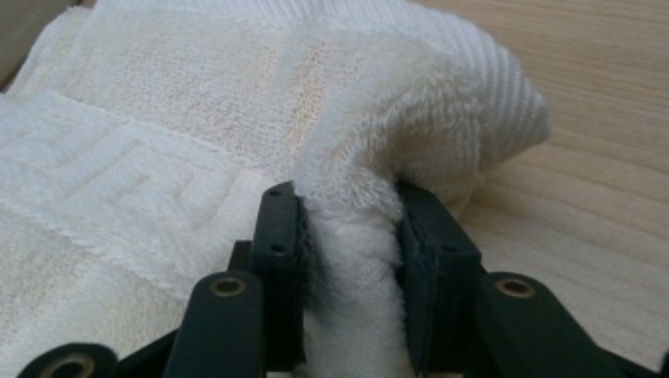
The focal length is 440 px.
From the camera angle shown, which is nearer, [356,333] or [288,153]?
[356,333]

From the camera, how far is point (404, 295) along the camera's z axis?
0.09m

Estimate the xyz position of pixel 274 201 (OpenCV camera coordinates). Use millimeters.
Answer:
(-12, 2, 88)

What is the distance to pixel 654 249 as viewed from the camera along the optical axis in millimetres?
108

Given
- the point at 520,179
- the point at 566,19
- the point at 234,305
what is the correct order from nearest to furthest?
the point at 234,305 → the point at 520,179 → the point at 566,19

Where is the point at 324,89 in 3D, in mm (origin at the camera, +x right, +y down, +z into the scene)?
(-2, -23, 98)

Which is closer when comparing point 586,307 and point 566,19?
point 586,307

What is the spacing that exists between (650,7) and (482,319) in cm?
12.9

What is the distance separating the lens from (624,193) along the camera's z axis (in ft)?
0.38

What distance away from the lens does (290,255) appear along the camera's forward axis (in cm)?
7.1

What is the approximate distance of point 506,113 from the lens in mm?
90

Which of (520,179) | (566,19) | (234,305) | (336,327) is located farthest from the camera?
(566,19)

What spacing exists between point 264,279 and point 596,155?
101 millimetres

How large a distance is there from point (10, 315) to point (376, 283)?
0.08m

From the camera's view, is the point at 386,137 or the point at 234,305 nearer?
the point at 234,305

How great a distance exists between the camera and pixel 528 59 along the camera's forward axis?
144mm

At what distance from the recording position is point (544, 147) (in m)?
0.13

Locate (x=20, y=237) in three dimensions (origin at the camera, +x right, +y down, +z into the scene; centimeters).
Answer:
(-7.8, 1.2, 10.2)

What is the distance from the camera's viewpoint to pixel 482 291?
7.0 centimetres

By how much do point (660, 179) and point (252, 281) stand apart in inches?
4.26

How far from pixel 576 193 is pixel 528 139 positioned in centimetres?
3.6

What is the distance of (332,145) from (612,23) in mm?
113

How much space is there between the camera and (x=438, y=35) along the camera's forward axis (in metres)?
0.09
